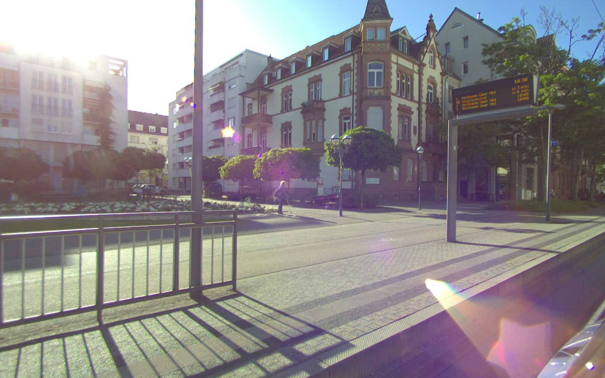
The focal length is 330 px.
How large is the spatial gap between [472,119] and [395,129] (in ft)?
77.3

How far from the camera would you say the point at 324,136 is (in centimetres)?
3345

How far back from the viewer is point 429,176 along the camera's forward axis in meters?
34.4

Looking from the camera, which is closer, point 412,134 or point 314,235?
point 314,235

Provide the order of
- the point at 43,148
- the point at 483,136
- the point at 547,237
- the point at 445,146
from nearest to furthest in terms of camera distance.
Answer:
the point at 547,237 < the point at 483,136 < the point at 445,146 < the point at 43,148

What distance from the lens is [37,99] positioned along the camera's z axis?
40.2 metres

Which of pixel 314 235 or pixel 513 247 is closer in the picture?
pixel 513 247

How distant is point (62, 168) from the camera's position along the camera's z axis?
4407 centimetres

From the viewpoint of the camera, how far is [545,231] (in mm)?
9067

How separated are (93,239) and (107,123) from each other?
4311 cm

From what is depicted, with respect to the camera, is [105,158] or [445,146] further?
[445,146]

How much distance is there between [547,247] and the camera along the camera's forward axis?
6490 mm

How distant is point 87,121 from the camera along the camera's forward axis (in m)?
43.8

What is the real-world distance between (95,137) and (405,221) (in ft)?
149

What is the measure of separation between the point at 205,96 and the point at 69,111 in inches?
1945

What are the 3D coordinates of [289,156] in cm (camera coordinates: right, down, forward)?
(-103, -240, 2558)

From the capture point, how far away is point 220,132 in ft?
164

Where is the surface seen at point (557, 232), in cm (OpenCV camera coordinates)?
(688, 112, 885)

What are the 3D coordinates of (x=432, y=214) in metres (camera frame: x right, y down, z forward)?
(6.77, 1.26, 17.13)

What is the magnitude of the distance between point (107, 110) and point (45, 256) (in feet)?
147

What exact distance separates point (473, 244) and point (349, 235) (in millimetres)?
3099

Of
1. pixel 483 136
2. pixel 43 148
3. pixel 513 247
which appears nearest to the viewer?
pixel 513 247

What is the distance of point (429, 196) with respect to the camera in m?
32.3
